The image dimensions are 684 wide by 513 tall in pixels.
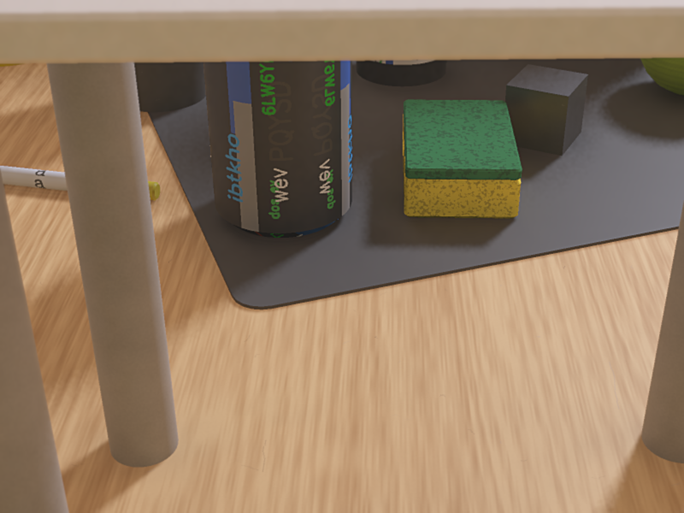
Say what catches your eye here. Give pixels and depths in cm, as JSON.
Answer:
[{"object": "sponge", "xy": [460, 160], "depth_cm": 52.2}, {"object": "block", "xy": [546, 108], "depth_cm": 58.0}]

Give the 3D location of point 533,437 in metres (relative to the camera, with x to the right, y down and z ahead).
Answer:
(0.071, 0.067, 0.389)

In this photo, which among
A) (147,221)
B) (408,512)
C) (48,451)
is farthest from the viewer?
(408,512)

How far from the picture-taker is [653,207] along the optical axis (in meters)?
0.537

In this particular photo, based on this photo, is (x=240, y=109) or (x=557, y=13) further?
(x=240, y=109)

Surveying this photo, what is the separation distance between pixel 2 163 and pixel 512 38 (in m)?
0.484

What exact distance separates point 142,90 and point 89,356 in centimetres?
24.8

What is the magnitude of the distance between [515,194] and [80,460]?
9.88 inches

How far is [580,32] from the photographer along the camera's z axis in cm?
15.9

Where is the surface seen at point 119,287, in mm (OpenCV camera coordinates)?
(-72, 10, 338)

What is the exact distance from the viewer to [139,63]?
0.626 meters

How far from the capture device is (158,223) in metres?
0.531

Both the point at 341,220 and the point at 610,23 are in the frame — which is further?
the point at 341,220

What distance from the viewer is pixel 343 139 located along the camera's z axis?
1.640 ft

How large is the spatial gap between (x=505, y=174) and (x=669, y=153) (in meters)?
0.131

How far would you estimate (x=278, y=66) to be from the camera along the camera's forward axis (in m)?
0.461

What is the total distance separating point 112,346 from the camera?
0.350 metres

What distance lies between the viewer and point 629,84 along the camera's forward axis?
679 mm
